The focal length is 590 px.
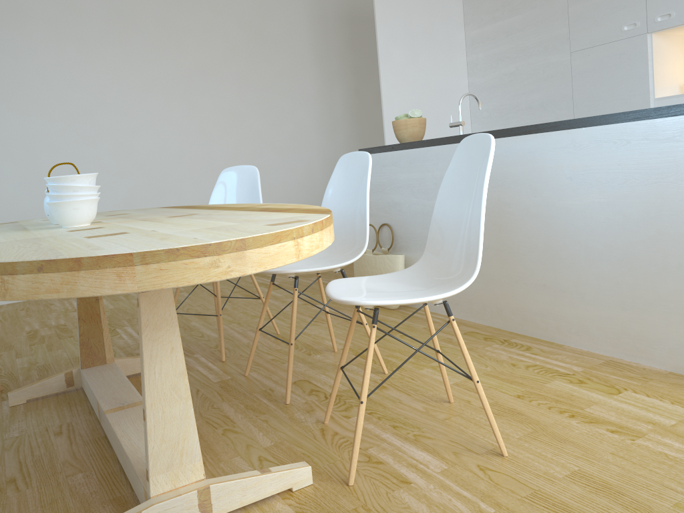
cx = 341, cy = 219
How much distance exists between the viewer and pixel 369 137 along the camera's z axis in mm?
6445

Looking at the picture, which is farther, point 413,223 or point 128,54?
point 128,54

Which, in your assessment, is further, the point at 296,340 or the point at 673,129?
the point at 296,340

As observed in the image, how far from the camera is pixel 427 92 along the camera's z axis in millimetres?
5124

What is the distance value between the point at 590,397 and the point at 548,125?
1.10m

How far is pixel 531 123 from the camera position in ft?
15.8

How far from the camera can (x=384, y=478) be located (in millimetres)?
1578

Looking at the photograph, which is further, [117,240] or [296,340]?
[296,340]

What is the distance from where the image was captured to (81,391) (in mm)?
2479

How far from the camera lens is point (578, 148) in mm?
2362

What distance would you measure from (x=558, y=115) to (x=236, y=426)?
360 centimetres

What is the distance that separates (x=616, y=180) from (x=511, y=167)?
518mm

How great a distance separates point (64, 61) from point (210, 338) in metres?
3.07

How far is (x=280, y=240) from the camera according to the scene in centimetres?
109

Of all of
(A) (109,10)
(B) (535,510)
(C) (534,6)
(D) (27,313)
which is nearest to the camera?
(B) (535,510)

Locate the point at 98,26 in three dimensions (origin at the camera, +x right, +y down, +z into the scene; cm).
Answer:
(-207, -164, 501)

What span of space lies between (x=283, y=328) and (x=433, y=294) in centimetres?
171

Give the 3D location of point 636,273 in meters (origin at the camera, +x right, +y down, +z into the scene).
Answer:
(1.10, 0.20, 2.21)

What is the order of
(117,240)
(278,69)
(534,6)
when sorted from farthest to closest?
(278,69) → (534,6) → (117,240)

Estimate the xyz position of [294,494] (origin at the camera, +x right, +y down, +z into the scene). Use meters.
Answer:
(-0.12, 0.72, 1.54)

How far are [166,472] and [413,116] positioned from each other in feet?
8.22

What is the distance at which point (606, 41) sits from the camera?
4150 mm

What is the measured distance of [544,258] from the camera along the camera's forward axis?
2.57 metres
